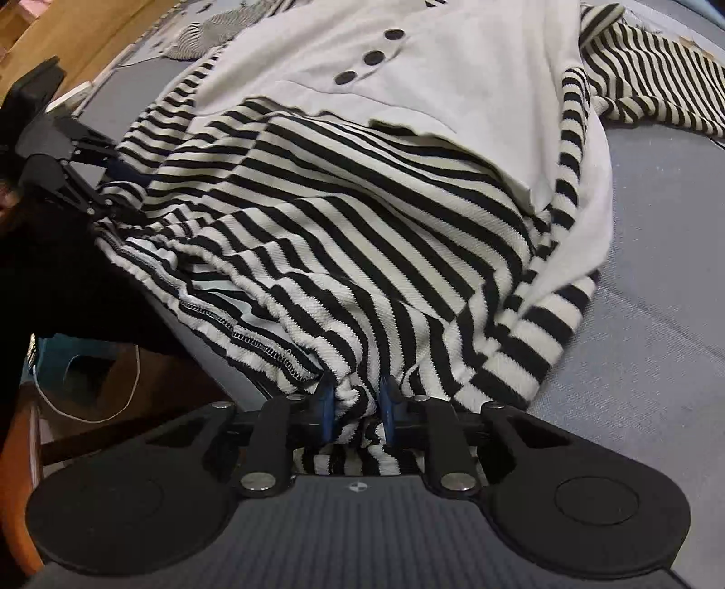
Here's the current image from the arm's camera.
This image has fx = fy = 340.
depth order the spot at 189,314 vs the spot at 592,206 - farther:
the spot at 189,314
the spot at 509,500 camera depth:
0.05 metres
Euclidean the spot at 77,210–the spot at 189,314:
0.16 metres
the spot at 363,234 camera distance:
0.19 metres
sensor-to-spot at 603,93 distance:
0.18 metres
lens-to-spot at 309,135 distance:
0.20 metres
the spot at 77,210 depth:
0.20 metres
